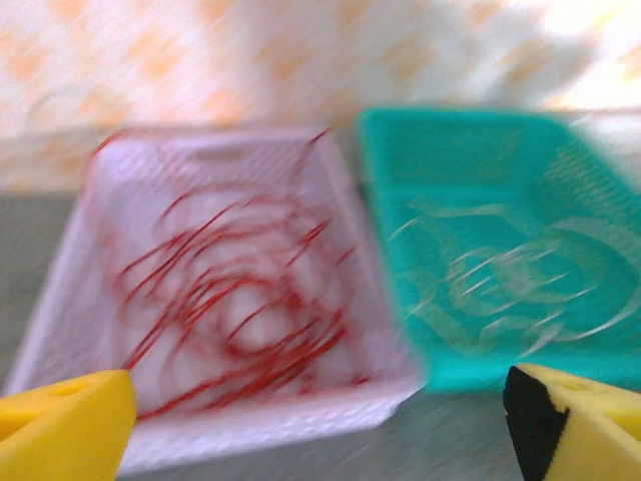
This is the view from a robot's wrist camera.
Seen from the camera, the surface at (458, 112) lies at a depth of 48.1 centimeters.
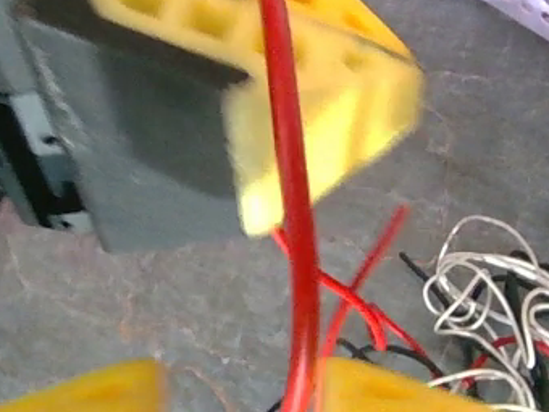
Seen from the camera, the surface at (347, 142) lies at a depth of 11.1 centimeters.
